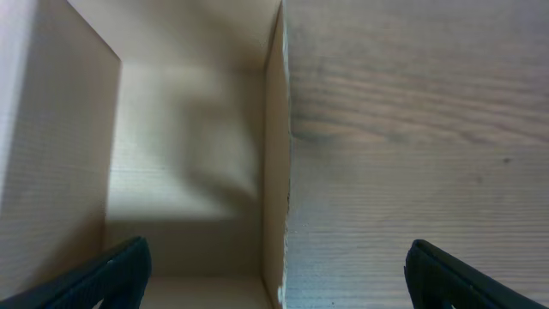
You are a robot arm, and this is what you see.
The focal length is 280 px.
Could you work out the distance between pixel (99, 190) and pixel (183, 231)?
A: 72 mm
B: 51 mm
A: 72 mm
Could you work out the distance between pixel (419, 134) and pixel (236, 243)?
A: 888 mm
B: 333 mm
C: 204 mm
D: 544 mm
C: 204 mm
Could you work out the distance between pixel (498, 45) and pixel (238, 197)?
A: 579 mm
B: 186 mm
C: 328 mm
C: 328 mm
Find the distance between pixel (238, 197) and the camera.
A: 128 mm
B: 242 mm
B: 242 mm
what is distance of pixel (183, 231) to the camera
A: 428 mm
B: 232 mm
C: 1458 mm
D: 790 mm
B: 232 mm
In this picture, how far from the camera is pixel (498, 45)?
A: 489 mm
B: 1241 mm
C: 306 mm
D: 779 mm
C: 306 mm
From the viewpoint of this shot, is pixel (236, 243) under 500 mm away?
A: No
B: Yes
B: Yes
